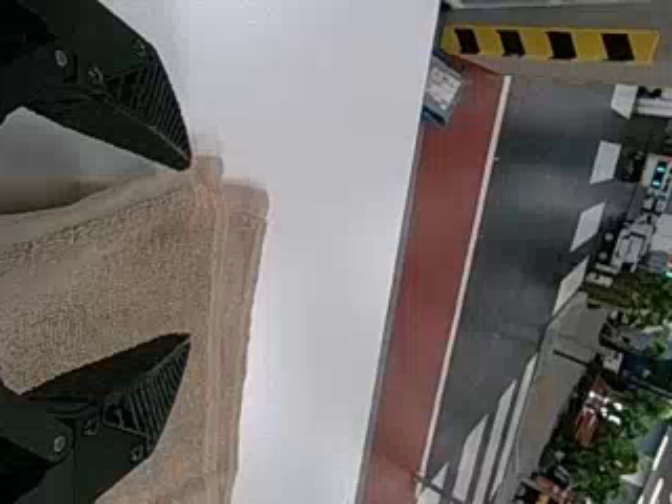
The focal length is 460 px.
distance camera pixel (x=534, y=274) -> 4.63 m
I'd like the distance from the camera to pixel (x=347, y=238). -> 0.37 m
What depth does the camera see pixel (x=538, y=360) at? -> 6.09 m
Tell which is farther away: pixel (x=542, y=265) or pixel (x=530, y=101). -> Pixel (x=542, y=265)
